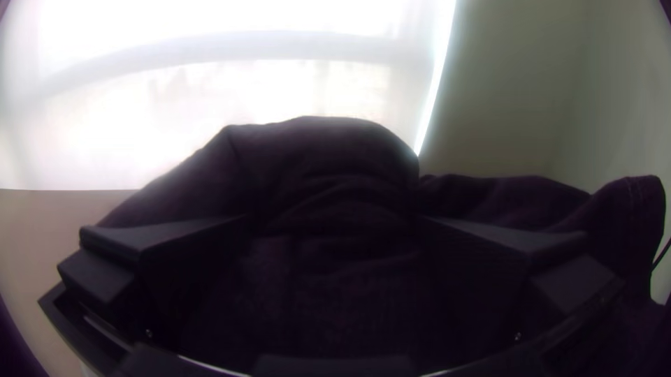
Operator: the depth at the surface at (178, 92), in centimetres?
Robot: Around 43.0 centimetres.
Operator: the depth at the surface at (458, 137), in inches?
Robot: Approximately 23.2 inches.
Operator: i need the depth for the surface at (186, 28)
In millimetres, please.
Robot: About 356 millimetres from the camera.
